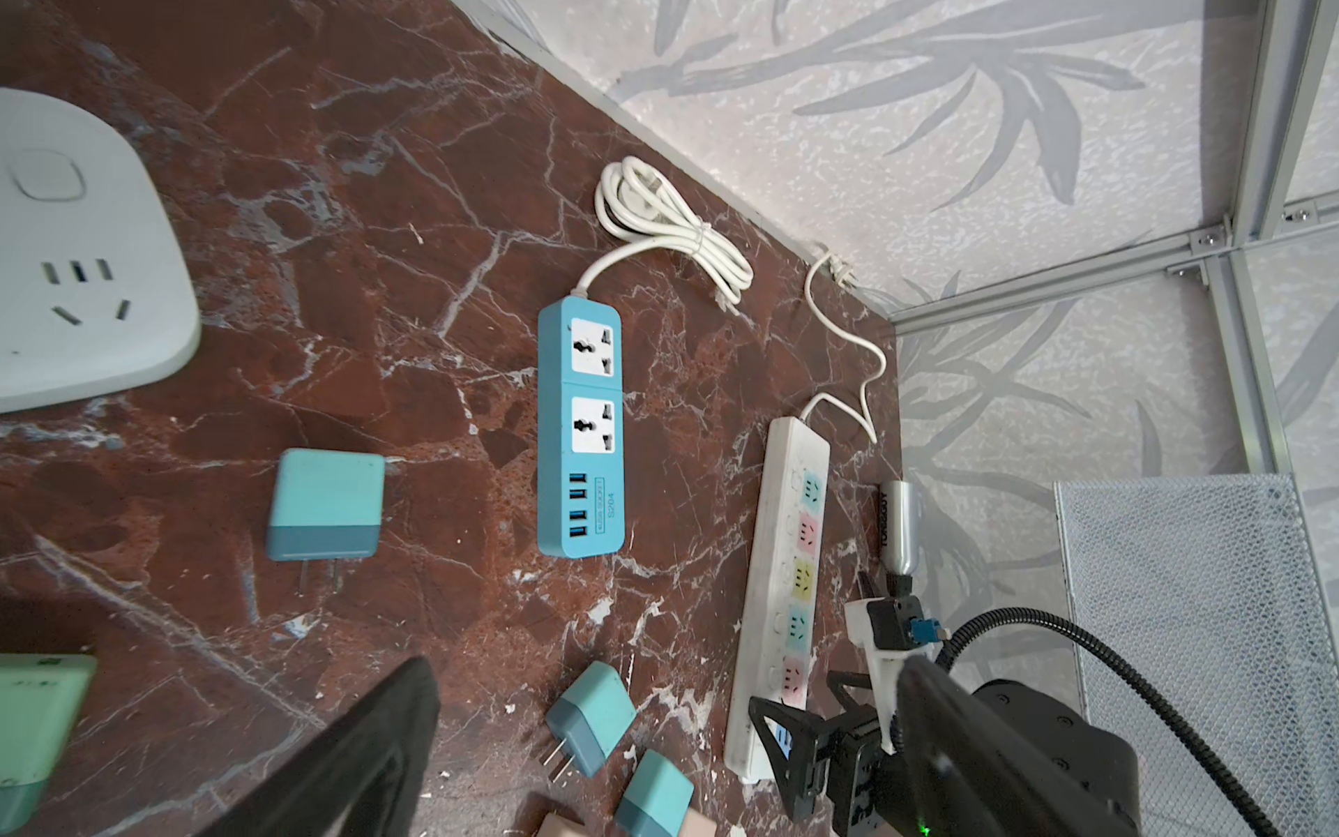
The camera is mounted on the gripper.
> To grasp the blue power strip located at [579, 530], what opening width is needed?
56 mm
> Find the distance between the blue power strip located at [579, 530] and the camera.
299 mm
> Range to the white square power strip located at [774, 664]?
416 mm
